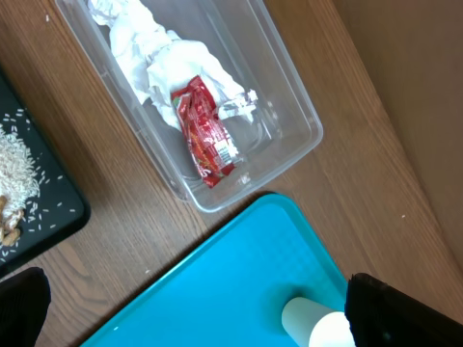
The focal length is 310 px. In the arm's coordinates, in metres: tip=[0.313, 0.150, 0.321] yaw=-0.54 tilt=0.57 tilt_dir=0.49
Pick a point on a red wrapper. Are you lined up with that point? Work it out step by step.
Red wrapper: at (213, 150)
Going straight down, the gripper lands at: (118, 205)
Error right in the image ≈ 0.111 m
Error up in the image ≈ 0.071 m
Image right, in the arm's axes = (cos(yaw), sin(yaw)) = (cos(-0.54), sin(-0.54)) = (0.858, -0.514)
Image up, in the arm's axes = (-sin(yaw), cos(yaw)) = (0.514, 0.858)
Move = error right * image right + error up * image up = 0.111 * (0.858, -0.514) + 0.071 * (0.514, 0.858) = (0.132, 0.004) m
Target = tip + move = (0.313, 0.150) + (0.132, 0.004) = (0.445, 0.154) m
Distance to move = sqrt(0.132^2 + 0.004^2) = 0.132 m
Lined up (within 0.02 m)? 0.132 >= 0.02, so no
